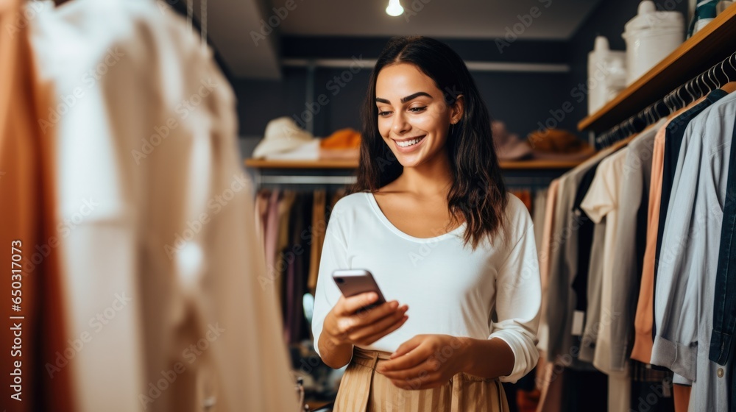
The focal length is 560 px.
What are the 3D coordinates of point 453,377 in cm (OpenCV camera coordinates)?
(16, 33, 108)

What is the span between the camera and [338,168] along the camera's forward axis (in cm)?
362

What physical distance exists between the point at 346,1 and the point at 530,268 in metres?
2.74

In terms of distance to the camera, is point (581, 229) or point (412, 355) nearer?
point (412, 355)

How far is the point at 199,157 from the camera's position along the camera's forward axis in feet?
1.64

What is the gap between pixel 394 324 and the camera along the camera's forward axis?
869 millimetres

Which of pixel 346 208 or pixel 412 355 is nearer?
pixel 412 355

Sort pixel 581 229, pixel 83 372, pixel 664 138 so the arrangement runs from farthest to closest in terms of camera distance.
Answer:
pixel 581 229
pixel 664 138
pixel 83 372

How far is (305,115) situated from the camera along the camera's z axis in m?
4.07

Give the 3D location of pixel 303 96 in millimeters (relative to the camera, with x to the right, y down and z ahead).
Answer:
(-465, -790, 4078)

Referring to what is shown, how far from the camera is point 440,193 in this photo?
127 cm

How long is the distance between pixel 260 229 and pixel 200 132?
285 centimetres

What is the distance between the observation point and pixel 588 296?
2125 millimetres

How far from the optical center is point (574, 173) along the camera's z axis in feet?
7.85

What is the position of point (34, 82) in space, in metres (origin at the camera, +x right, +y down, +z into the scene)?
(-0.28, -0.10, 0.47)

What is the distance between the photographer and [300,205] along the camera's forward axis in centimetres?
335

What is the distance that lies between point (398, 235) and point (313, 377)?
6.82ft

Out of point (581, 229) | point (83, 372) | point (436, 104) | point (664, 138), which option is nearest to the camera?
point (83, 372)

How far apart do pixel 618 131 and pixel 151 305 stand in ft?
7.29

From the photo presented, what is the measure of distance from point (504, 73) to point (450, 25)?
1.81 feet

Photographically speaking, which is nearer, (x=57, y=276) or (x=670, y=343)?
(x=57, y=276)

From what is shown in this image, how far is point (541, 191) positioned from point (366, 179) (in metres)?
2.12

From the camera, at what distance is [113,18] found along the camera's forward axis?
474 millimetres
